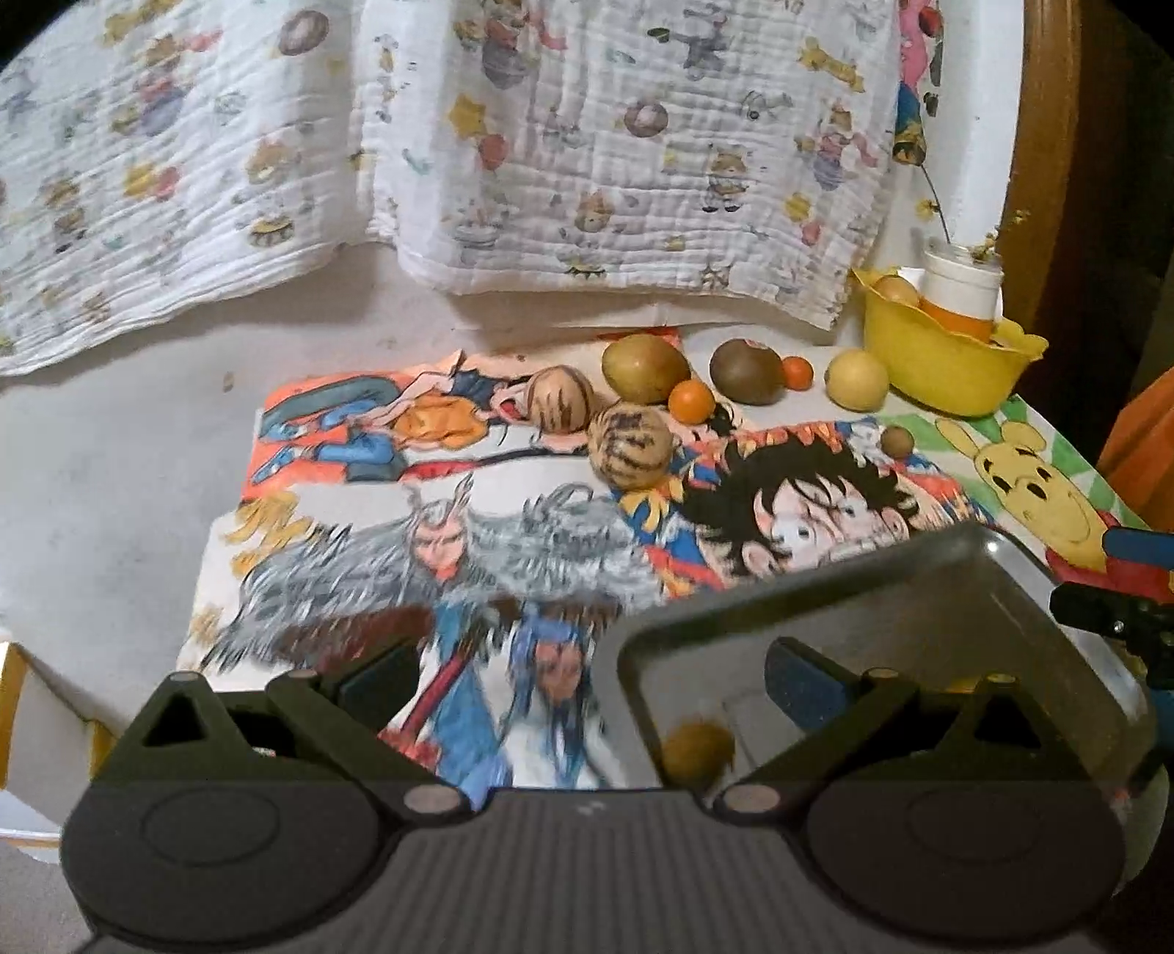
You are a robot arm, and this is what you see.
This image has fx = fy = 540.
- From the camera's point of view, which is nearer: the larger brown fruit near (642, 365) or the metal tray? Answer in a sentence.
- It looks like the metal tray is nearer.
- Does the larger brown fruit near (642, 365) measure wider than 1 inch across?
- Yes.
